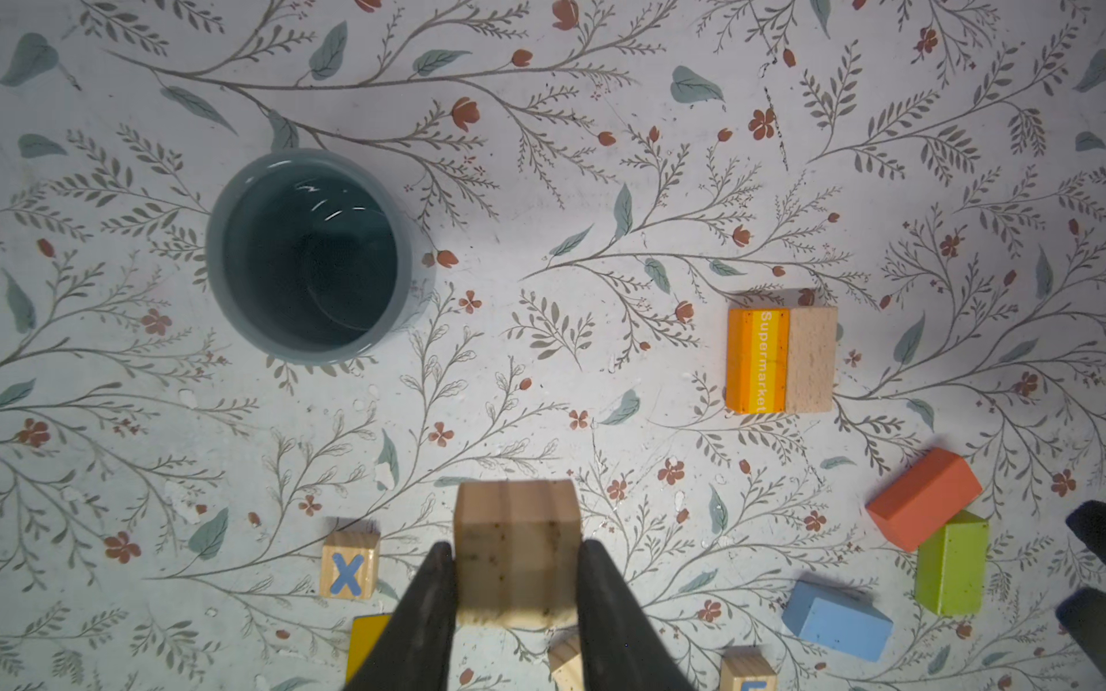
Q1. Which direction should the orange block at (935, 488) be nudged, left or right, to bring it sideways toward the yellow block at (758, 327) in the picture?
A1. left

Q2. Which way does the orange block at (935, 488) slide in the picture if it's pulled away from the plain wooden cube at (516, 521), left or right?
A2. right

Q3. The teal cup at (313, 267) lands on which side, right or left, if the image is flipped top-to-bottom?
A3. left

Q4. Which way, right or left, should the view swing so the shot moves off the yellow block at (758, 327) and onto the plain wooden cube at (516, 521)?
A4. left

